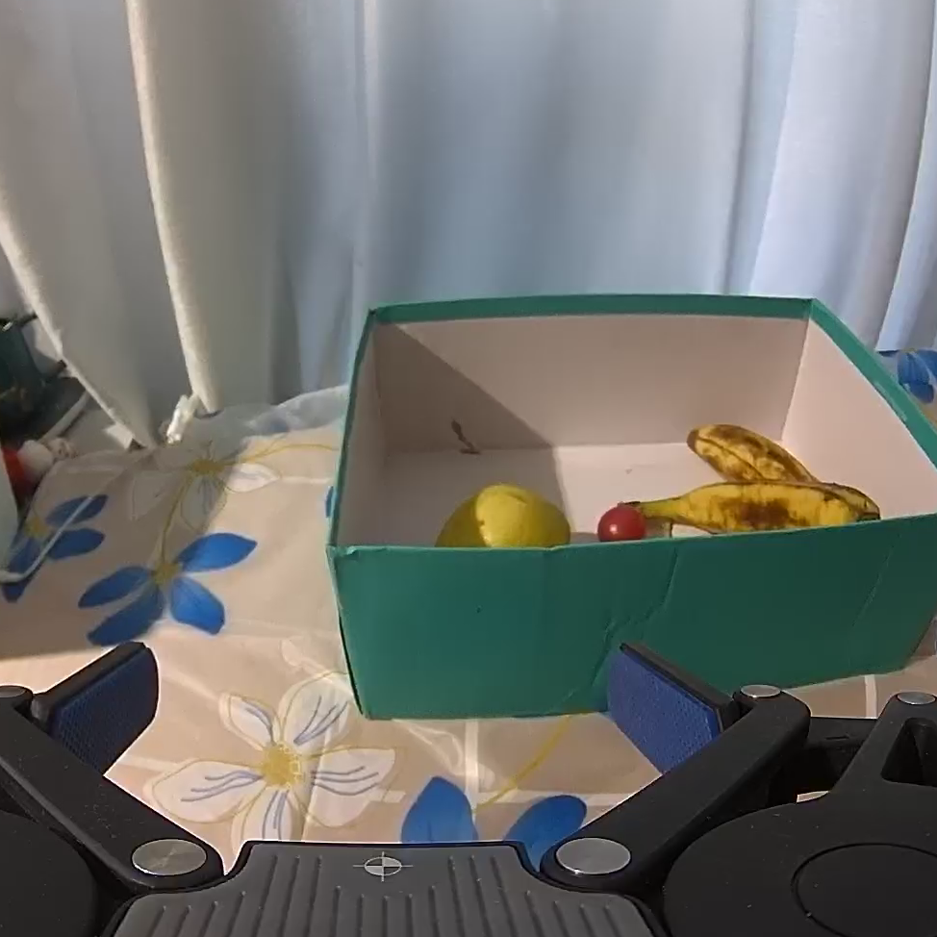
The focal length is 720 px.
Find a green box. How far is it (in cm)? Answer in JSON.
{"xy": [568, 397], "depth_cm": 44.4}
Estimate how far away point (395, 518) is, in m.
0.426
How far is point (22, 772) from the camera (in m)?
0.073
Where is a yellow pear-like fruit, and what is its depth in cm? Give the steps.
Position in the image: (503, 514)
Opposite edges: (451, 515), (564, 515)
Apparent size = 564 - 451 = 113 px
Physical size ≈ 5.6 cm
Distance = focal length * physical size / apparent size = 720 * 5.6 / 113 = 35.7 cm
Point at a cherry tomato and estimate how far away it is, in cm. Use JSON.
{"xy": [616, 519], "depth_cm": 37.7}
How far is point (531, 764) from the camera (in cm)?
29.0
